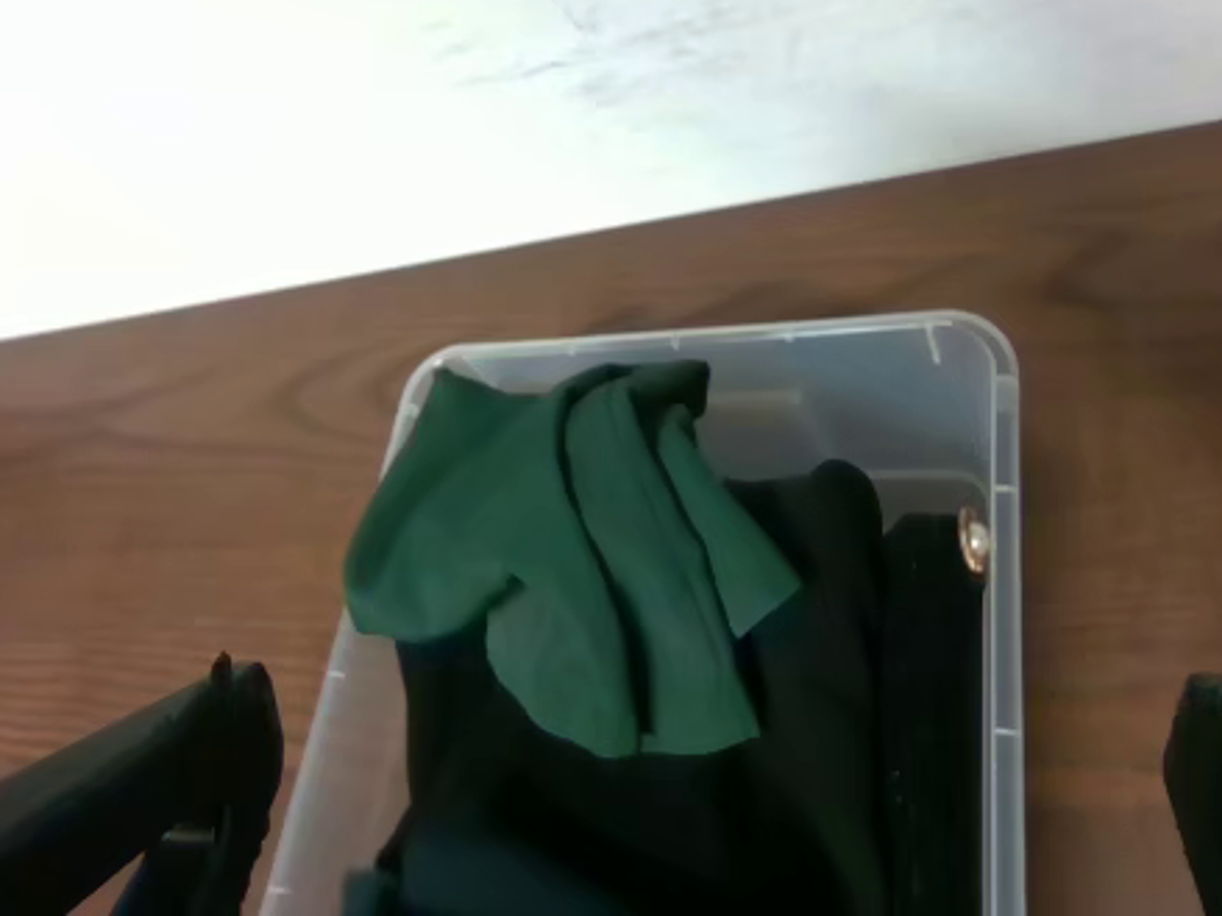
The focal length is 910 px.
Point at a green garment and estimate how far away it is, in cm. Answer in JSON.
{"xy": [552, 524], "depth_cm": 33.0}
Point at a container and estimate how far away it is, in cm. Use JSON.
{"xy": [881, 391], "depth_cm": 39.4}
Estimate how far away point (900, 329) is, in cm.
35.6
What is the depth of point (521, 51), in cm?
47.5
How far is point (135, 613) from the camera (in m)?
0.610
